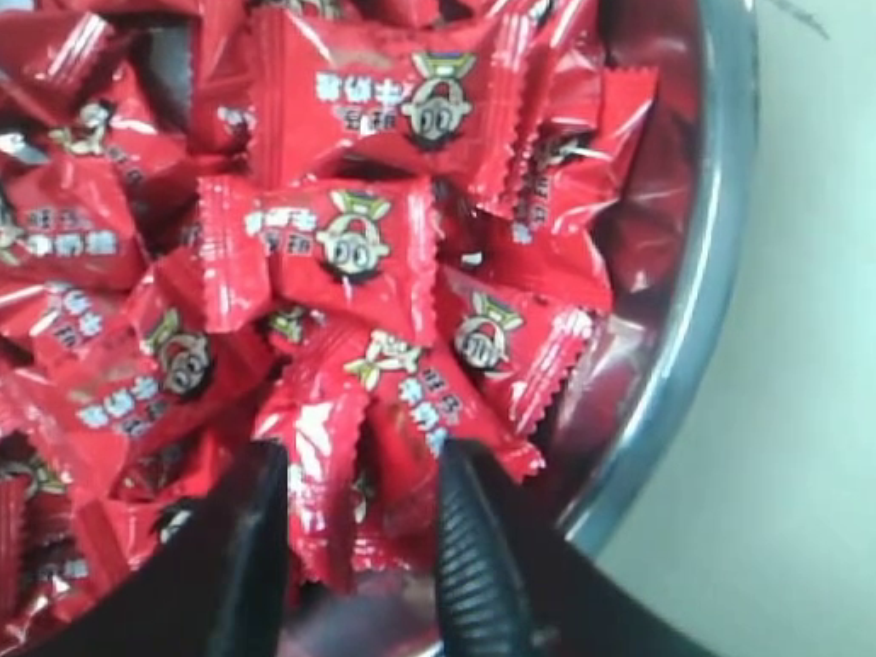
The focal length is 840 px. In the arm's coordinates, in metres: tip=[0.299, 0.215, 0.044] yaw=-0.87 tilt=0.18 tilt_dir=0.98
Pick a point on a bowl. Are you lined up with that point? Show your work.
Bowl: pixel (361, 656)
Going straight down, the gripper lands at: (368, 448)
Gap right in the image ~ -0.001 m
Gap up in the image ~ -0.046 m
Image right, in the arm's axes = (cos(yaw), sin(yaw)) = (cos(-0.87), sin(-0.87)) = (0.645, -0.764)
Image up, in the arm's axes = (-sin(yaw), cos(yaw)) = (0.764, 0.645)
Move = gap right * image right + gap up * image up = -0.001 * (0.645, -0.764) + (-0.046) * (0.764, 0.645) = (-0.036, -0.029) m
New position = tip + move = (0.299, 0.215) + (-0.036, -0.029) = (0.263, 0.186) m
Length of the move = sqrt((-0.036)**2 + (-0.029)**2) = 0.046 m
Lined up (within 0.02 m)? 0.046 >= 0.02, so no
